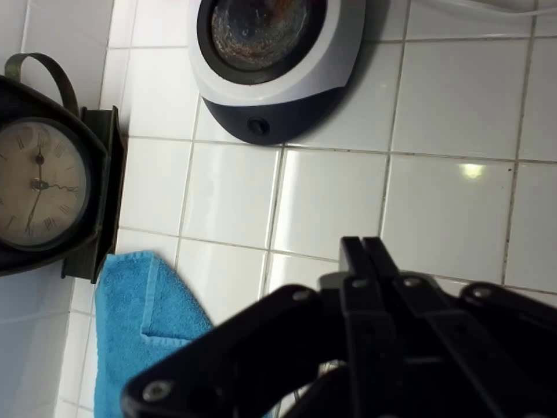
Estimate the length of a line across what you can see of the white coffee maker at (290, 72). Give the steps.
Physical span ≈ 16.3 cm
Endpoints: (193, 72), (352, 72)
Span in pixels = 352 - 193 = 159 px
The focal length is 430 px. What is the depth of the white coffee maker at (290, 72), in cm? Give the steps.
Depth = focal length * physical span / span in pixels = 430 * 16.3 / 159 = 44.1 cm
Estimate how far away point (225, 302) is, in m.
0.465
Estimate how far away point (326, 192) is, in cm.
43.5
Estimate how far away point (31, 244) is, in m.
0.429
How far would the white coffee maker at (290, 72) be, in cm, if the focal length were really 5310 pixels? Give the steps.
Depth = focal length * physical span / span in pixels = 5310 * 16.3 / 159 = 544.4 cm
